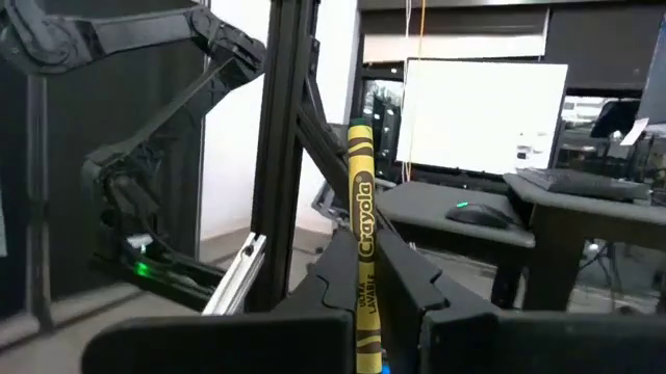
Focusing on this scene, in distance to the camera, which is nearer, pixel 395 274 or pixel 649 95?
pixel 395 274

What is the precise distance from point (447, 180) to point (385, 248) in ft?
9.307

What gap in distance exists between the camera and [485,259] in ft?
2.147

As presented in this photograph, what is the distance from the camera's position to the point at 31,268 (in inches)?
57.11

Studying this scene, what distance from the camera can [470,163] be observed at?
2708mm

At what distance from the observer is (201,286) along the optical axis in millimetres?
411

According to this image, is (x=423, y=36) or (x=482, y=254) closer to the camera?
(x=482, y=254)

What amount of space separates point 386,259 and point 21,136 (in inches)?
71.85

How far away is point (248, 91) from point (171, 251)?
2425 millimetres

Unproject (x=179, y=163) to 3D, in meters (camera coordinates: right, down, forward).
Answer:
(-0.992, -0.146, 2.084)

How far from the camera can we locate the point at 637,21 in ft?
8.127

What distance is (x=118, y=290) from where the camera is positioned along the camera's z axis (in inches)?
69.96

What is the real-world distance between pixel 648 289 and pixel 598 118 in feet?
4.267

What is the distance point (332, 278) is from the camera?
7.1 centimetres

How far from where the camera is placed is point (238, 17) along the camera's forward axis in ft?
7.144

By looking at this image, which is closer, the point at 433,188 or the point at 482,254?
the point at 482,254

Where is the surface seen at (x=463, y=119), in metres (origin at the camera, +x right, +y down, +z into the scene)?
(0.984, -0.535, 2.686)
